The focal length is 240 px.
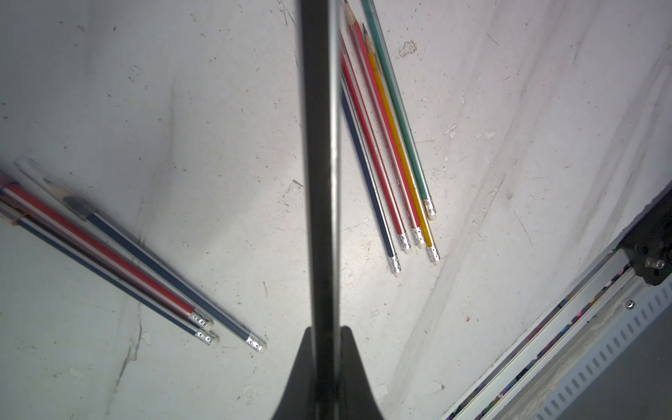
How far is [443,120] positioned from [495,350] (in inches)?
8.96

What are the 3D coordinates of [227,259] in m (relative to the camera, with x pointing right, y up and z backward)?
(-0.079, -0.037, -0.181)

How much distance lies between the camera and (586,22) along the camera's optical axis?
19.9 cm

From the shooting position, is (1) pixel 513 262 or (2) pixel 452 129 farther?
(1) pixel 513 262

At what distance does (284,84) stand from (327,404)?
169 mm

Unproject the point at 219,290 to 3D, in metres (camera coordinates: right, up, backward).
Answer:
(-0.087, -0.061, -0.185)

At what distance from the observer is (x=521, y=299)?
23.8cm

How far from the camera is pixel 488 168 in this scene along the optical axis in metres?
0.206

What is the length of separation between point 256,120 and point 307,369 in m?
0.150

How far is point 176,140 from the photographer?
16.1 centimetres

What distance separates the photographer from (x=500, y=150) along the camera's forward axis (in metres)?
0.206

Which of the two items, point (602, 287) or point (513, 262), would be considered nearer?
point (513, 262)

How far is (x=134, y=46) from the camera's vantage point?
0.148 m

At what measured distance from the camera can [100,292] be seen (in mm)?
170

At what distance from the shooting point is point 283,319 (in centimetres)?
19.7

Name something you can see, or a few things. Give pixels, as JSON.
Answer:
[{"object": "dark pencil", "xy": [320, 163]}]

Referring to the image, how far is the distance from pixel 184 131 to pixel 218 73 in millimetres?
43

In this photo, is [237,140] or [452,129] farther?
[452,129]
